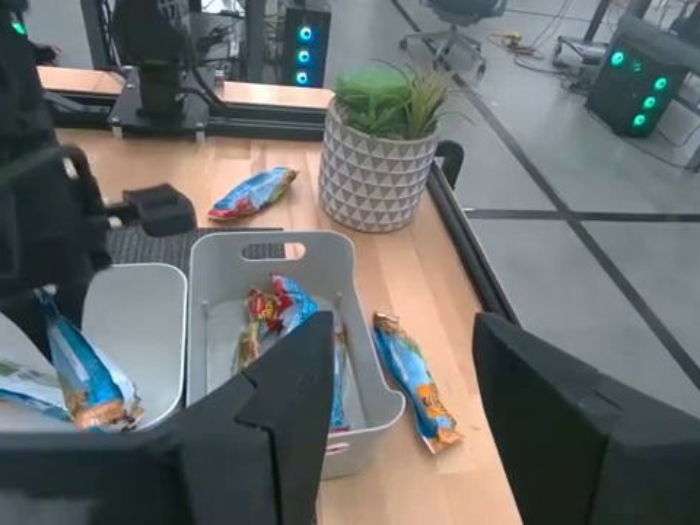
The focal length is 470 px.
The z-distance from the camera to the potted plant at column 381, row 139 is 49 centimetres.
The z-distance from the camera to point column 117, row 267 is 36 centimetres.
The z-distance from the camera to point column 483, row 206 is 230 centimetres.
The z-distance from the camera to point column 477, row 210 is 227 centimetres.
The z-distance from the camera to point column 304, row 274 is 45 centimetres.
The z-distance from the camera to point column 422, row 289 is 51 centimetres.
